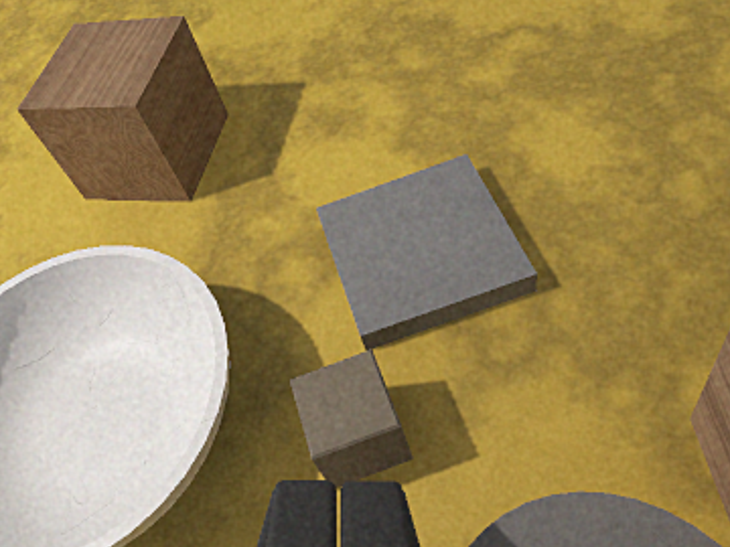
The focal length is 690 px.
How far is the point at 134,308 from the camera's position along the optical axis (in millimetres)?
192

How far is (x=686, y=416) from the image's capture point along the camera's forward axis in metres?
0.159

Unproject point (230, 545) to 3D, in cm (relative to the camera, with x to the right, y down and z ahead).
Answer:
(-3.1, 6.3, 16.0)

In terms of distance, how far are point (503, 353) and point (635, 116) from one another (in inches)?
3.55

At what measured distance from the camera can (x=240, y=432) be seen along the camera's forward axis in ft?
0.577

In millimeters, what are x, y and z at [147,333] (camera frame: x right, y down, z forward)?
(-61, 17, 192)

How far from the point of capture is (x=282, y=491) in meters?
0.107

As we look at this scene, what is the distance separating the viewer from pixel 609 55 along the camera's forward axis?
0.230 m

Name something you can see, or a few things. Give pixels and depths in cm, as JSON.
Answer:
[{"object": "block", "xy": [349, 420], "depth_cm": 15.0}, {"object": "cube", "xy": [128, 110], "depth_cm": 19.6}, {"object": "tile", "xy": [424, 252], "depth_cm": 18.8}, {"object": "bowl", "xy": [59, 416], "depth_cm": 18.4}]

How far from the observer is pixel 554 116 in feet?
0.719

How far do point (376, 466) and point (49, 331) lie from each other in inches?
4.00

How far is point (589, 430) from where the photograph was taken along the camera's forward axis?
161 millimetres

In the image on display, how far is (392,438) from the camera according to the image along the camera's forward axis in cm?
15.1
